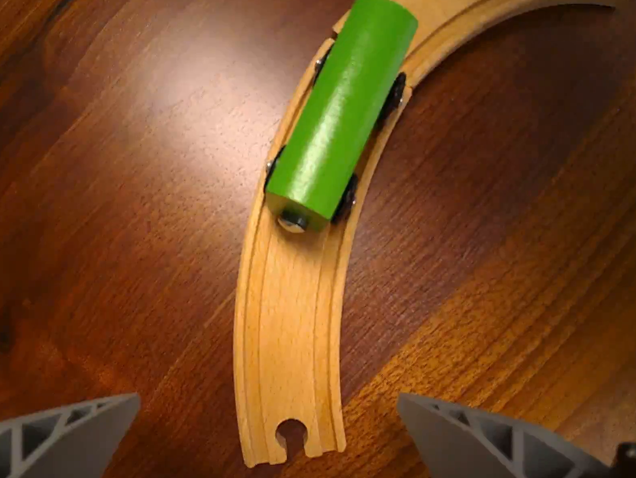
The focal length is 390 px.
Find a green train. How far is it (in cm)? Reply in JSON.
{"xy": [358, 82], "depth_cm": 11.9}
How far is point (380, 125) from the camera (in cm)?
14.3
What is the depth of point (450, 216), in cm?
15.5
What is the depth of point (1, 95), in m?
0.162
